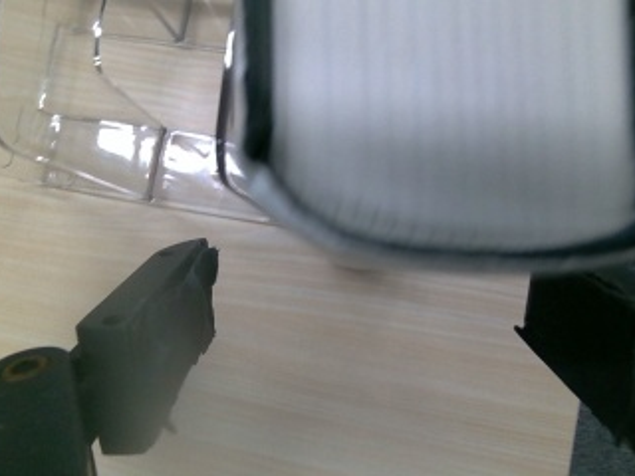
Q: If I'm looking through this camera, how far away is the spot at 233,252?
A: ~25.6 centimeters
Q: If I'm looking through this camera, how far away is the rack located at 98,110?
A: ~27.1 centimeters
Q: If I'm looking through this camera, how far away is the spot at 50,260?
A: ~26.9 centimeters
Q: If I'm looking through this camera, how far away is the spot at 48,112?
A: ~27.5 centimeters
Q: If I'm looking through this camera, how far away is the spot at 147,193?
A: ~26.4 centimeters
